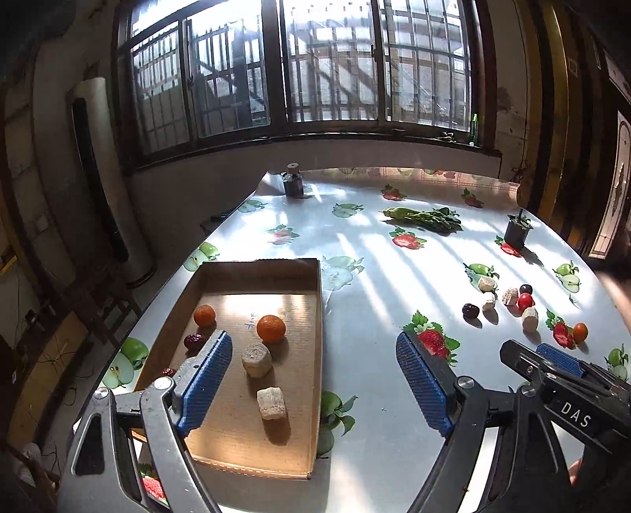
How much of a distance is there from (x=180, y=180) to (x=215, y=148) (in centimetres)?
36.6

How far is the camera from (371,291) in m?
0.351

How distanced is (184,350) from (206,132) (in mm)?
1652

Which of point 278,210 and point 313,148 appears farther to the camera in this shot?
point 313,148

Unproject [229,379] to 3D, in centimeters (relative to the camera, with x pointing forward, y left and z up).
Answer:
(24.3, 9.7, -12.9)

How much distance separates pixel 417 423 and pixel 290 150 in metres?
1.340

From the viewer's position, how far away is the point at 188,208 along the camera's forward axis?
153.2 centimetres

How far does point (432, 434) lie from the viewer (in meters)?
0.175

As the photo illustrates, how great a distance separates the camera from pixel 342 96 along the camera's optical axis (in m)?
1.155

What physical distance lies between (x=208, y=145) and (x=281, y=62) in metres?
0.733

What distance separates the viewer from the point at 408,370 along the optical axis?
97mm

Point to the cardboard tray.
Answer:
(316, 354)

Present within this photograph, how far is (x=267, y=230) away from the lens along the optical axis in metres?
0.530

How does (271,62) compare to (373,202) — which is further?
(271,62)

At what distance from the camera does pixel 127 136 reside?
128.5cm

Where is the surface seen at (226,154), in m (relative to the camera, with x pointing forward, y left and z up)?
(1.288, 0.533, 0.670)

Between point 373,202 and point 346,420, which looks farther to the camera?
point 373,202

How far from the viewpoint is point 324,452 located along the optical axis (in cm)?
17.7
